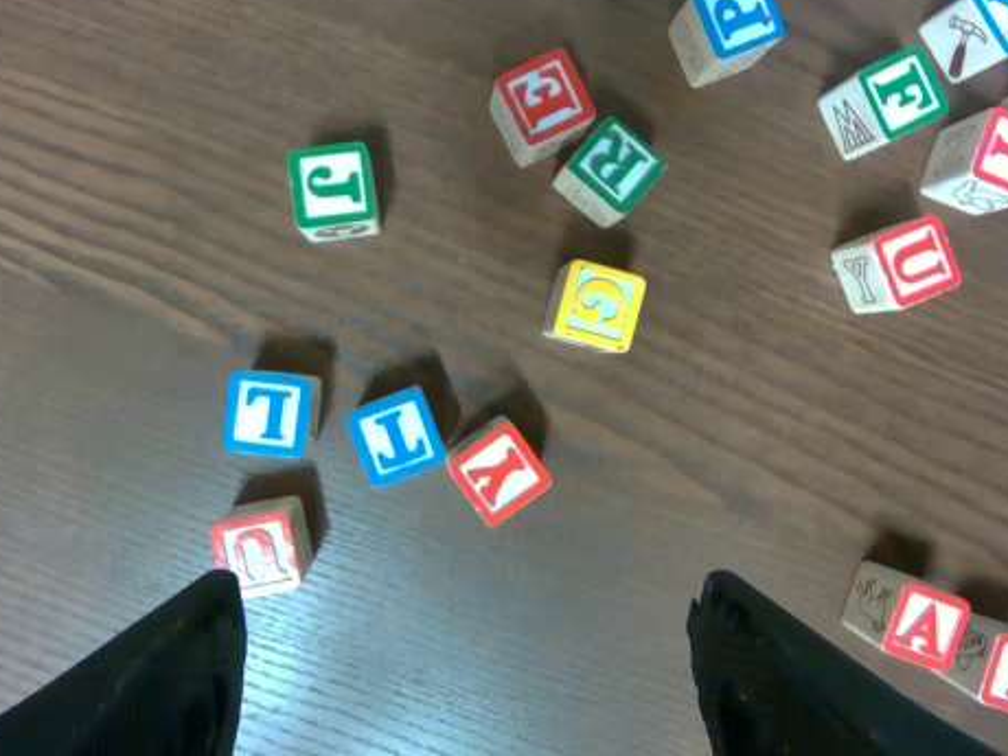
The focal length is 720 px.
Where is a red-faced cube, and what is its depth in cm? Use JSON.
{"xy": [542, 108], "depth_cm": 27.0}
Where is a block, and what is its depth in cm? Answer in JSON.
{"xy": [728, 23], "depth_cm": 27.3}
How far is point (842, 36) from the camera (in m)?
0.307
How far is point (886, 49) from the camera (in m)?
0.308
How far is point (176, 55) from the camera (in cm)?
29.3
